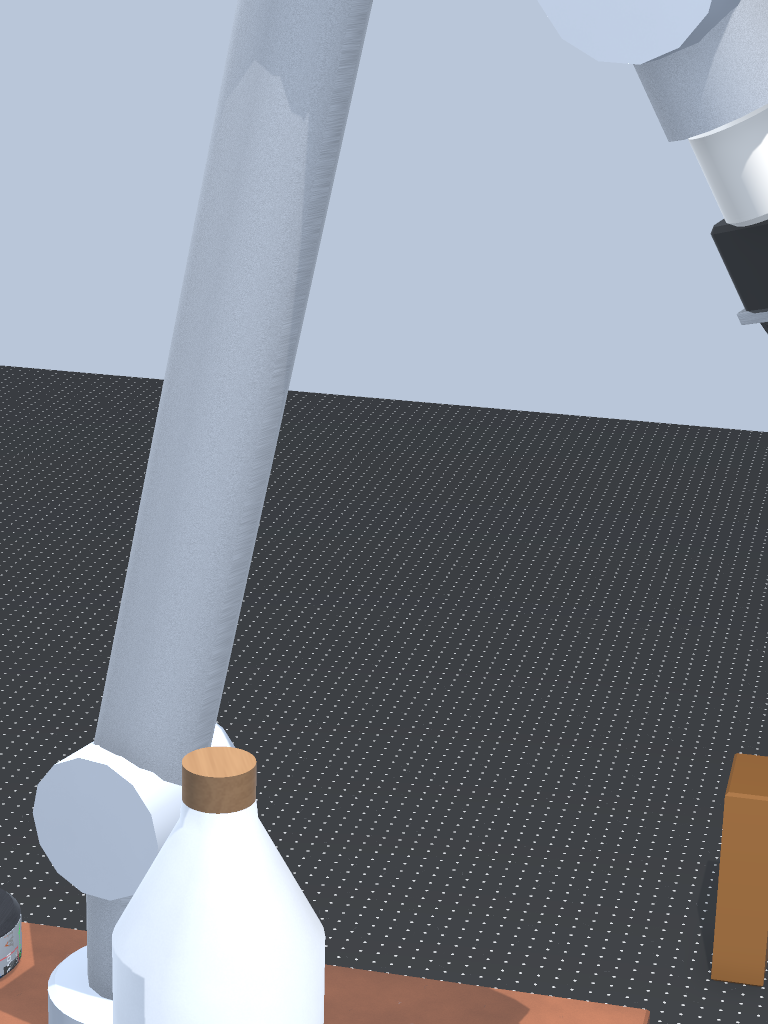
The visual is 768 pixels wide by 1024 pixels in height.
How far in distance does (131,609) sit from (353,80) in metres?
0.30

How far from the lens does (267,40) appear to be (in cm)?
109.0

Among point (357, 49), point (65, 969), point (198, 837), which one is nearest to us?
point (198, 837)

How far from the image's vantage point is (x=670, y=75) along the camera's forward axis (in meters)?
0.96

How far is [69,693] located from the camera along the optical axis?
3.96 meters

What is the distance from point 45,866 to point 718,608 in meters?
1.58

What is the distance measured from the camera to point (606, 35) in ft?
3.09

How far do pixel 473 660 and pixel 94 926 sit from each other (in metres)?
2.87

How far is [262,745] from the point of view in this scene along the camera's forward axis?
3780 millimetres

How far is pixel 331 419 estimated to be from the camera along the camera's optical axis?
18.323 feet

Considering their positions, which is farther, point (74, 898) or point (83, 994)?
point (74, 898)

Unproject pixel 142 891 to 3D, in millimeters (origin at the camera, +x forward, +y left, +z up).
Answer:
(955, 98, -154)

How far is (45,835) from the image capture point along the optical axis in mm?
1274

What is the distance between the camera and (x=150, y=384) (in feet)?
19.17

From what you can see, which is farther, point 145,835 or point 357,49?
point 145,835

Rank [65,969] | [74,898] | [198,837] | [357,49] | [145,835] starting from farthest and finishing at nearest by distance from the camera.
[74,898] > [65,969] > [145,835] > [357,49] > [198,837]

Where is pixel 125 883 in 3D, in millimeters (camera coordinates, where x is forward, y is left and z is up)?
(1255, 138, -199)

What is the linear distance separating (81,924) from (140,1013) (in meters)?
2.31

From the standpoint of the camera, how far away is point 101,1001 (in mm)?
1300

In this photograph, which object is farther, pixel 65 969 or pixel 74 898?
pixel 74 898

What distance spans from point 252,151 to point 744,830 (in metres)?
2.06

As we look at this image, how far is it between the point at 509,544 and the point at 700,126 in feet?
12.46

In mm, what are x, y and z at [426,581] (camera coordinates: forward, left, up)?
(4531, -82, -134)
